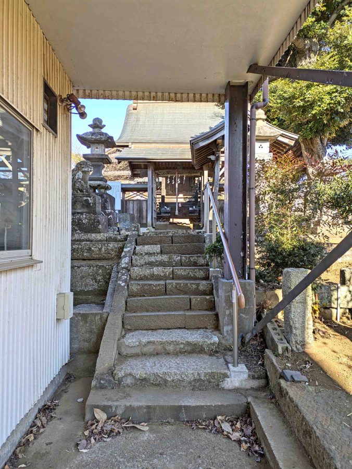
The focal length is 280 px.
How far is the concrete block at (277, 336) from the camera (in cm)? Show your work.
Edge pixels: (270, 322), (288, 356)
True size ≈ 41.1 cm
Size in the image = sqrt((288 - 270)^2 + (356 - 322)^2) = 38 px
Depth = focal length * true size / size in the image = 280 * 41.1 / 38 = 302.8 cm
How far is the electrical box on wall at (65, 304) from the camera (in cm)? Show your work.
Edge pixels: (64, 292), (64, 319)
True size ≈ 29.6 cm
Size in the image = 319 - 292 = 27 px
Depth = focal length * true size / size in the image = 280 * 29.6 / 27 = 307.0 cm
